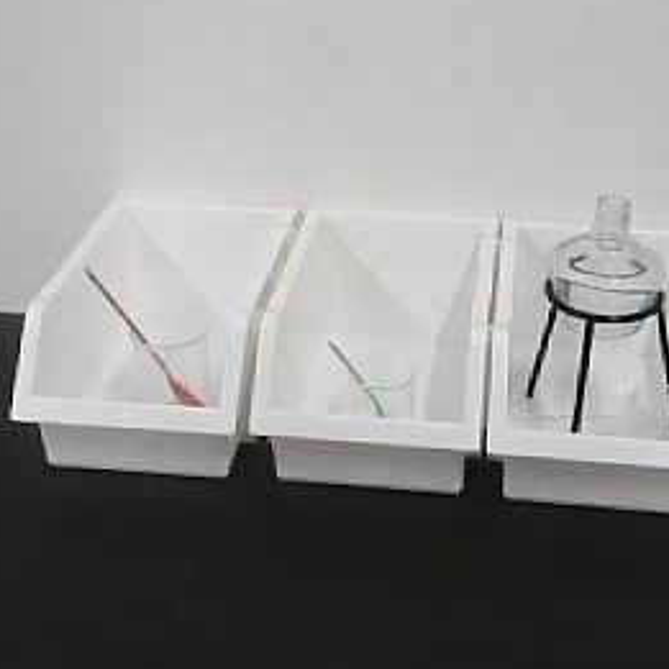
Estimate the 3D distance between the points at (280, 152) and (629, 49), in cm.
28.2
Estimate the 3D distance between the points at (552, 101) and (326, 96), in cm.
17.4
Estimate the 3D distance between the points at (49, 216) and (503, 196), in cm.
37.7
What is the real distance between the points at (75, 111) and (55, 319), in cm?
20.2
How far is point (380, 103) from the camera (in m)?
0.975
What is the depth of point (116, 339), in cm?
101.1
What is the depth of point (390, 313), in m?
1.039
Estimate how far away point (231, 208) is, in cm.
102.0
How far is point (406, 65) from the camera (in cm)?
96.3
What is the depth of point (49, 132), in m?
1.013
